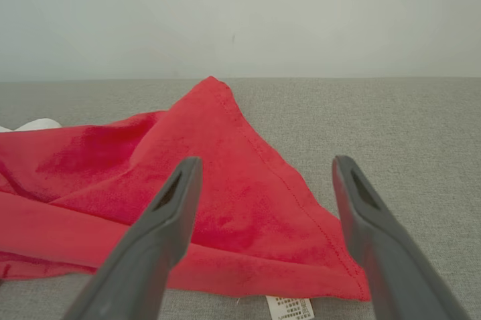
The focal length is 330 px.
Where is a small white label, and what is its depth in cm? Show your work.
Pixel: (291, 310)
Endpoints: (270, 312), (310, 302)
Span in pixels = sqrt((310 - 270)^2 + (312 - 302)^2) = 41 px
Actual span ≈ 2.4 cm
Distance = focal length * actual span / span in pixels = 330 * 2.4 / 41 = 19.3 cm
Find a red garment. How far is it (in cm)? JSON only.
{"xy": [14, 204], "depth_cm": 21.8}
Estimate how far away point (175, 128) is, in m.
0.278
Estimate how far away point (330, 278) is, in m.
0.188
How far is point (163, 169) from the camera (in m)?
0.242
